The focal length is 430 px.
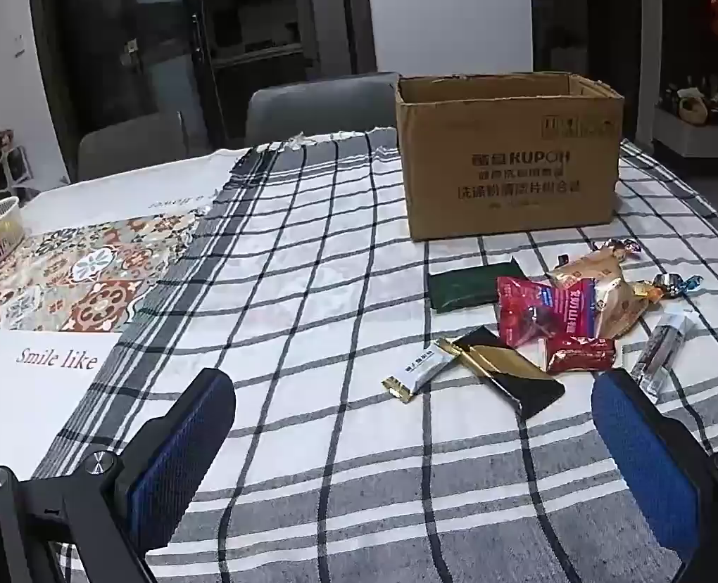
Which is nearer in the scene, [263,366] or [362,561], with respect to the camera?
[362,561]

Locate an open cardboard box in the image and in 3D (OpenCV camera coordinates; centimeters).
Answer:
[510, 155], at (14.7, -13.3, 38.8)

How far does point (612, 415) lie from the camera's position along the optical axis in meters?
0.09

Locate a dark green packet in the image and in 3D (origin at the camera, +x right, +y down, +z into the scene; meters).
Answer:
(471,283), at (0.099, -0.007, 0.372)

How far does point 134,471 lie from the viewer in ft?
0.23

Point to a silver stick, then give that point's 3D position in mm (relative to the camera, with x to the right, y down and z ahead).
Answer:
(662, 344), at (222, 46, 263)

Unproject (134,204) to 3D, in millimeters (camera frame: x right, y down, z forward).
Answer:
(-425, -149, 720)

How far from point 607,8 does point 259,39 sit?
8.606 feet

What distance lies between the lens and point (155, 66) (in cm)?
155.6

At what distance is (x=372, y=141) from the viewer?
0.78m

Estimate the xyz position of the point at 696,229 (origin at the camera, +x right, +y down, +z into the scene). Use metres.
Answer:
(0.392, -0.064, 0.390)

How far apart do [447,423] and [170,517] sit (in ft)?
0.74

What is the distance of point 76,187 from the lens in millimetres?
933

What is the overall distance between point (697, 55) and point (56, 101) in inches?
139.71

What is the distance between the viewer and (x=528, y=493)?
0.22 m

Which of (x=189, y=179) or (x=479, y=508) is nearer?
(x=479, y=508)

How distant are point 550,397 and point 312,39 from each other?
1.78 meters

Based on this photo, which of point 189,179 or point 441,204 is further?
point 189,179

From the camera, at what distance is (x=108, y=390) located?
13.25 inches

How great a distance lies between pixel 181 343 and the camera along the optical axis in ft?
1.25

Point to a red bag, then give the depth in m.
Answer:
(531,309), 0.305 m
